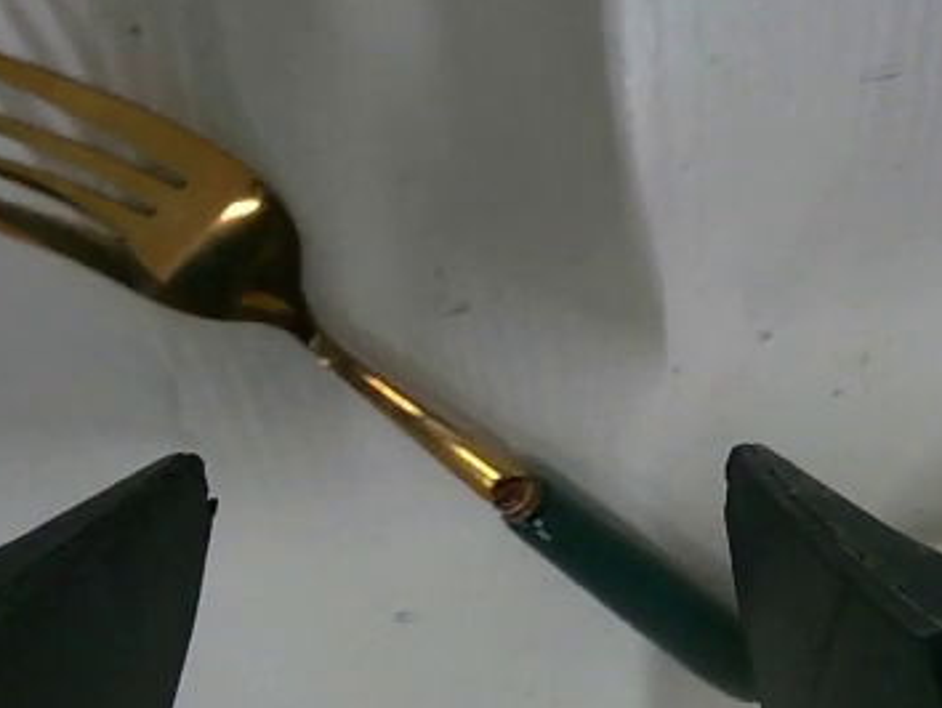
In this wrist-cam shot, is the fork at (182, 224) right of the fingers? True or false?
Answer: false
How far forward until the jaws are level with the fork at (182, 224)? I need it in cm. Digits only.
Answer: 1.9
